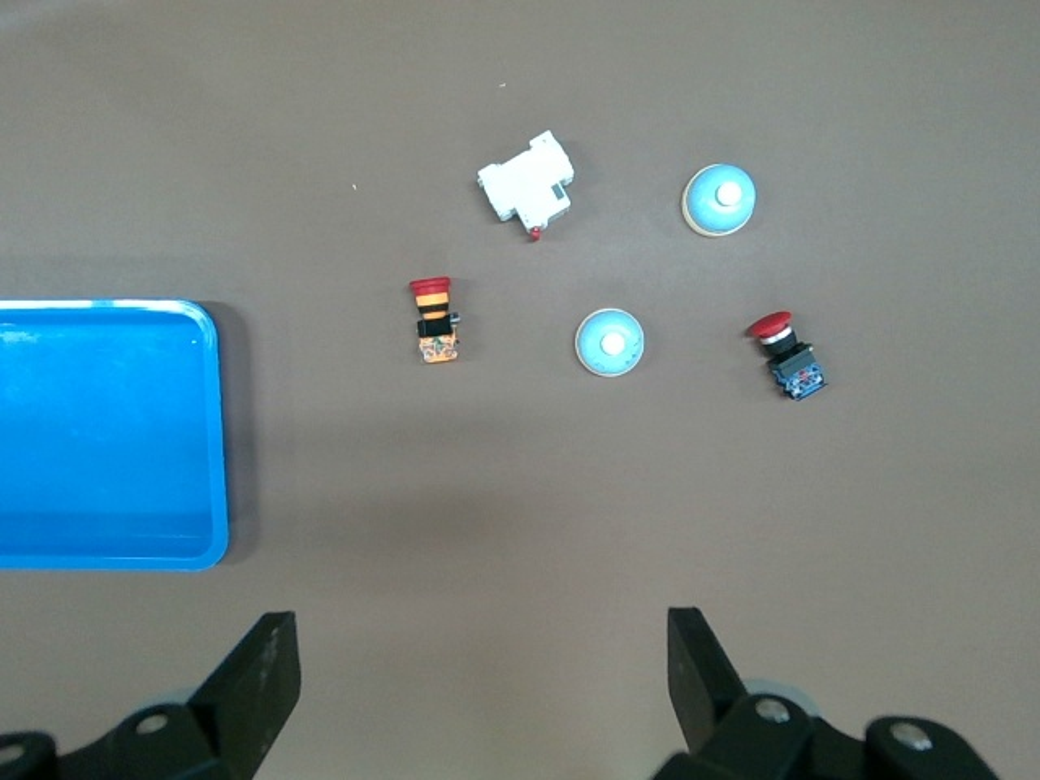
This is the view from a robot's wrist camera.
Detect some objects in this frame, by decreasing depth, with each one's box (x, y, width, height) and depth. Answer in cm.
1. blue plastic tray: [0, 301, 228, 269], 62.5 cm
2. orange toy figure: [410, 276, 50, 88], 57.6 cm
3. blue toy figure: [749, 312, 77, 88], 56.7 cm
4. light blue round lid: [575, 309, 69, 68], 56.3 cm
5. white plastic toy: [478, 132, 96, 108], 55.4 cm
6. light blue round lid: [682, 164, 74, 73], 54.8 cm

